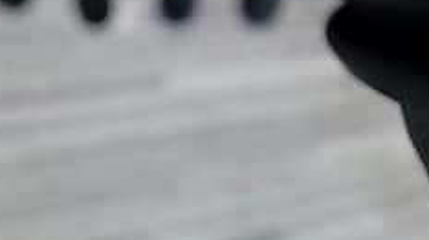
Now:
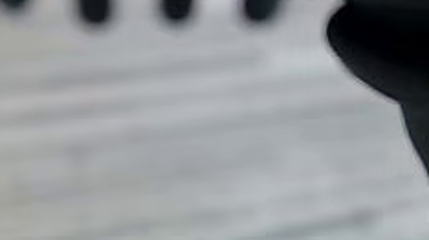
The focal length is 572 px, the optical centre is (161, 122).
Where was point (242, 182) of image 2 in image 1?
[145, 207]
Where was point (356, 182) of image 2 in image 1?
[262, 203]
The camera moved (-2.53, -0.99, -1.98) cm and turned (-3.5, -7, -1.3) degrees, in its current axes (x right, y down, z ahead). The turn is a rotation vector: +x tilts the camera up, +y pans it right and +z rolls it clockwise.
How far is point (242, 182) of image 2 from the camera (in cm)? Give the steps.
Match in image 1: (145, 207)
Lens distortion: small
Without the rotation = (145, 207) rotated by (3.5, 7, 1.3) degrees = (213, 172)
Shift in x = 213 − 242 = -29 px
Pixels from centre = 213 − 161 = 52 px
Depth = (focal length × move right − pixels from centre × move ahead) / shift = (572 × (-2.53) − 52 × (-1.98)) / (-29) = (-1447.16 − (-102.96)) / (-29) = -1344.2 / (-29) = 46.4 cm
